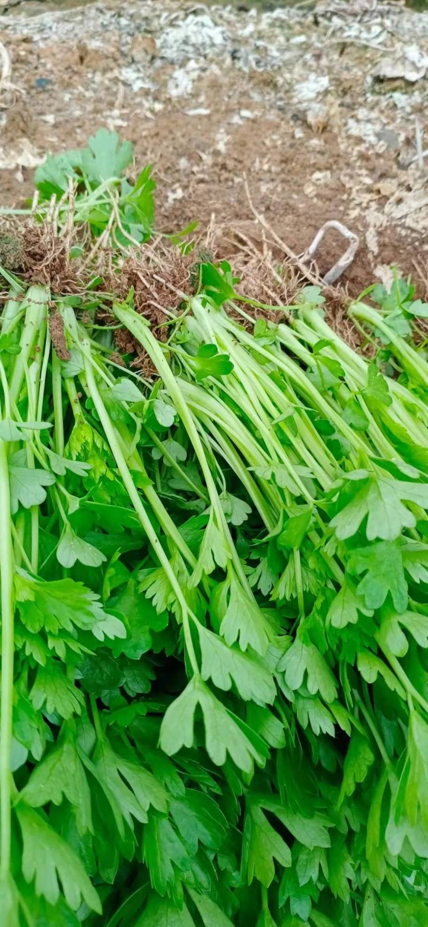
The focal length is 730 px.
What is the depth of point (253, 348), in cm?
56.9
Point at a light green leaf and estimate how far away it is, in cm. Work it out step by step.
Position in the image: (53, 863)
Opposite edges: (17, 806), (97, 913)
Apparent span = √((97 - 17)² + (913 - 806)²) = 134 px
True span ≈ 6.4 cm
Distance = focal length × true span / apparent span = 730 × 6.4 / 134 = 34.9 cm
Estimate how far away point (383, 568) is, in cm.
40.4
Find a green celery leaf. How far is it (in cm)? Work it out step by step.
Position in the image: (61, 783)
Opposite edges: (48, 753), (83, 833)
Apparent span = √((83 - 48)² + (833 - 753)²) = 87 px
True span ≈ 4.6 cm
Distance = focal length × true span / apparent span = 730 × 4.6 / 87 = 38.6 cm
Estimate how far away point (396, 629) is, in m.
0.41
